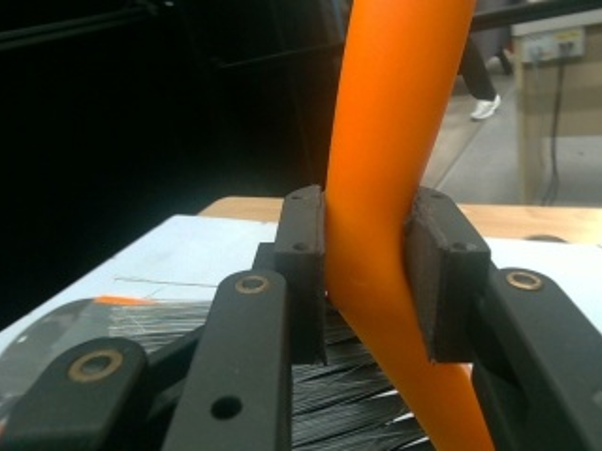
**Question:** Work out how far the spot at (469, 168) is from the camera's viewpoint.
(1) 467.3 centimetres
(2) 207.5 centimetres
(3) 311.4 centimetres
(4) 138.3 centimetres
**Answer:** 2

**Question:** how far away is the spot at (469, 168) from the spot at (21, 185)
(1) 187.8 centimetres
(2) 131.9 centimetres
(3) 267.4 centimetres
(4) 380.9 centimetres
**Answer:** 1

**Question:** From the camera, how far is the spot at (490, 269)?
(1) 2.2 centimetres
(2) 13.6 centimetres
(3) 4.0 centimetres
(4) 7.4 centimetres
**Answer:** 4

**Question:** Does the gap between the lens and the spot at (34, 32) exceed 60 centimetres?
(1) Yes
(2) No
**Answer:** 1

